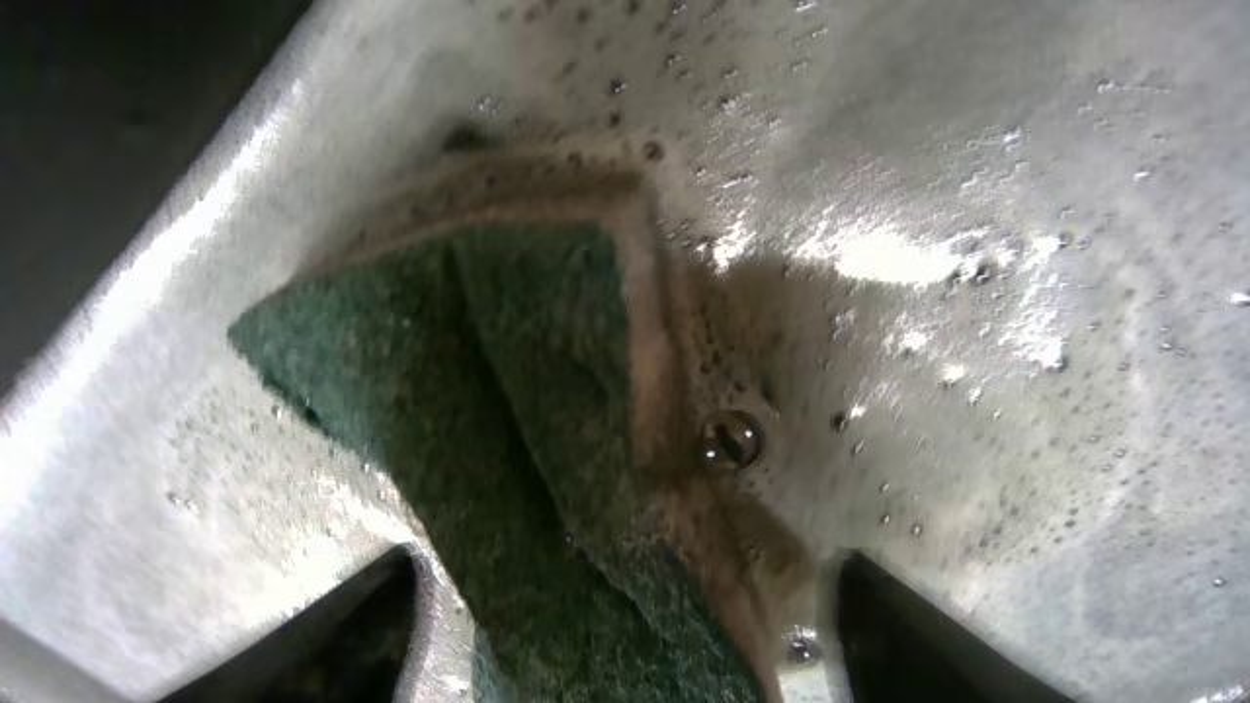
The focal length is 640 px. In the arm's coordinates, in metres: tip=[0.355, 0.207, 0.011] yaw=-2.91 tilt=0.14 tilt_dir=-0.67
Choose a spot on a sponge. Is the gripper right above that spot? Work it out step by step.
Sponge: at (444, 350)
Where the gripper would land: (620, 577)
Gap right in the picture ≈ -0.020 m
Gap up in the picture ≈ 0.038 m
Picture right, in the arm's axes = (cos(yaw), sin(yaw)) = (cos(-2.91), sin(-2.91)) = (-0.973, -0.230)
Picture up, in the arm's axes = (-sin(yaw), cos(yaw)) = (0.230, -0.973)
Move = gap right * picture right + gap up * picture up = -0.020 * (-0.973, -0.230) + 0.038 * (0.230, -0.973) = (0.028, -0.032) m
Goal = tip + move = (0.355, 0.207) + (0.028, -0.032) = (0.383, 0.175) m
Length of the move = sqrt(0.028^2 + (-0.032)^2) = 0.043 m
Lined up (within 0.02 m)? 0.043 >= 0.02, so no
